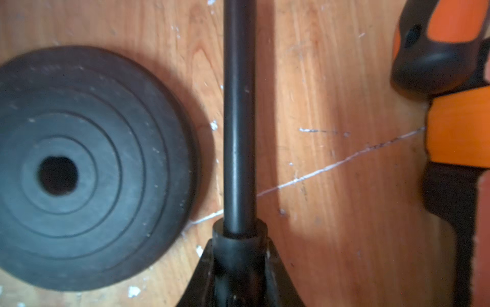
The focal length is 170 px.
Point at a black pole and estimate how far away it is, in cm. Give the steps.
Location: (240, 10)
Endpoints: (224, 118), (254, 118)
Size in pixels = 254 - 224 = 30 px
True size ≈ 1.4 cm
Distance from the camera = focal length · true size / size in pixels = 170 · 1.4 / 30 = 7.9 cm
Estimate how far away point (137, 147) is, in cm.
7.7
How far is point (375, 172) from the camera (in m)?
0.106
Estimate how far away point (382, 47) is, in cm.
10.3
